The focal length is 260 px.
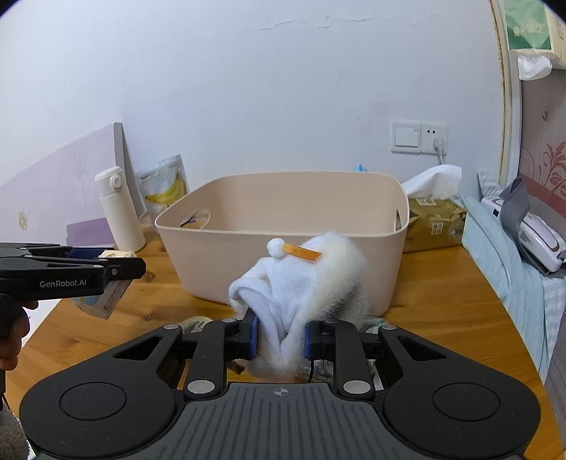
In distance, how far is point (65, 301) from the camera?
373 mm

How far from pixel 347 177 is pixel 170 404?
386 millimetres

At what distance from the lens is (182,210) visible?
1.191 feet

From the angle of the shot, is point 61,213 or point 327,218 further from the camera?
point 61,213

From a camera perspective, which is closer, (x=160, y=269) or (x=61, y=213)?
(x=160, y=269)

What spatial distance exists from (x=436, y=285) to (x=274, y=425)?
34.3 cm

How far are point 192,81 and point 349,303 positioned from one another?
726 mm

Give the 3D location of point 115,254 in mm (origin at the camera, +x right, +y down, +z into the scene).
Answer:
(-151, 5, 208)

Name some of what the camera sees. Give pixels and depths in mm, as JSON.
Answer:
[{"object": "bin", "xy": [212, 259], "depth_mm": 279}, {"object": "white fluffy plush toy", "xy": [304, 280], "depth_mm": 119}, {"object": "gold tissue box", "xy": [433, 221], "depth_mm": 352}]

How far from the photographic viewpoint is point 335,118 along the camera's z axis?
0.613 meters

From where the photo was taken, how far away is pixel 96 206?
0.721 meters

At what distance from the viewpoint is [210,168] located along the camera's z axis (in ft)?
2.377

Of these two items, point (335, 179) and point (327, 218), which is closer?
point (335, 179)

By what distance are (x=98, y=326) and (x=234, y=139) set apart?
1.861ft

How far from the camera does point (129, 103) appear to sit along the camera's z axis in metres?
0.624

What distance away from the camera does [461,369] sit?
0.183ft

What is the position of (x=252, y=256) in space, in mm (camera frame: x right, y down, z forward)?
(-28, 7, 255)

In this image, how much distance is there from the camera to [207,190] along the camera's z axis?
419mm
